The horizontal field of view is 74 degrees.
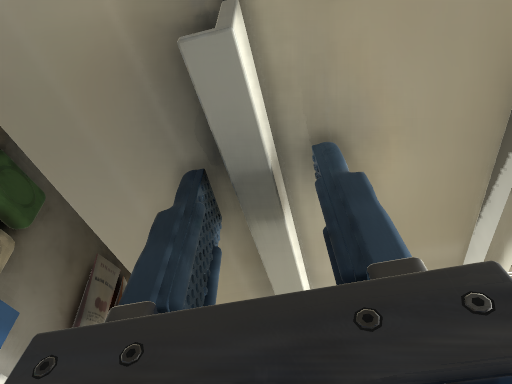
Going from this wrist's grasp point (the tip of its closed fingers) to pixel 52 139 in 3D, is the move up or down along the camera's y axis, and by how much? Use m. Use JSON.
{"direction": "up", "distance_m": 0.020}

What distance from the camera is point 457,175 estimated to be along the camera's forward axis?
0.170m

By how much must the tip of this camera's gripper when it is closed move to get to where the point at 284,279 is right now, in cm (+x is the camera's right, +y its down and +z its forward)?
(1.2, 5.0, 2.8)

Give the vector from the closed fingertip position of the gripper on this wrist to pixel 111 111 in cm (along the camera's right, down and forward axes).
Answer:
(-6.5, -3.1, -0.7)

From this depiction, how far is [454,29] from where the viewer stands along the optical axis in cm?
12.3

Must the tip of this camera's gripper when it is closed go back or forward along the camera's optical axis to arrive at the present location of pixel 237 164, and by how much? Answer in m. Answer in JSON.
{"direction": "back", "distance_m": 0.026}

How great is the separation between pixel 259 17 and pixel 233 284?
0.176m

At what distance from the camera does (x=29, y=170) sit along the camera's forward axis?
411mm

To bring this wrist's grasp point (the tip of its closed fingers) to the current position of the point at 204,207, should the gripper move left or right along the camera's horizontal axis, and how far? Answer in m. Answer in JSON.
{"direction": "left", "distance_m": 0.023}

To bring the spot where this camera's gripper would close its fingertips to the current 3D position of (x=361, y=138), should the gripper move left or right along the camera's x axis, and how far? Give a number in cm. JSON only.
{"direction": "right", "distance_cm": 4.4}

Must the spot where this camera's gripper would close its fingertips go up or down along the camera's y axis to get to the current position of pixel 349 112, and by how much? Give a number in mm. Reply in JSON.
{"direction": "up", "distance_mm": 30}

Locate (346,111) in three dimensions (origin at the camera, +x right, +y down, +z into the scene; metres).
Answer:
(0.039, -0.034, 0.146)

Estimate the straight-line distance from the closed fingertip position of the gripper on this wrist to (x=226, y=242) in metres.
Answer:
0.068

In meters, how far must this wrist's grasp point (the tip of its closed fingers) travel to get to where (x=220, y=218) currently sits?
0.026

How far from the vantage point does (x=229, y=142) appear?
4.74 inches

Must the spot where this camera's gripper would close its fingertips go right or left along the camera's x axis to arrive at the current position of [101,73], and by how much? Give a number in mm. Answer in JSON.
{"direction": "left", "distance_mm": 64}

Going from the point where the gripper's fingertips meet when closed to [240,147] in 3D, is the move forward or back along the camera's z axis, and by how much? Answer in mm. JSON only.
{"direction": "back", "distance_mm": 31}

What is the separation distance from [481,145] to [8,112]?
0.211 m

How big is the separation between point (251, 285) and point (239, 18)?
18.0cm

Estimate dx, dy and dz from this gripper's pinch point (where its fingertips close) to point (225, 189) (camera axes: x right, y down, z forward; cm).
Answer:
(-1.9, 0.2, 2.4)
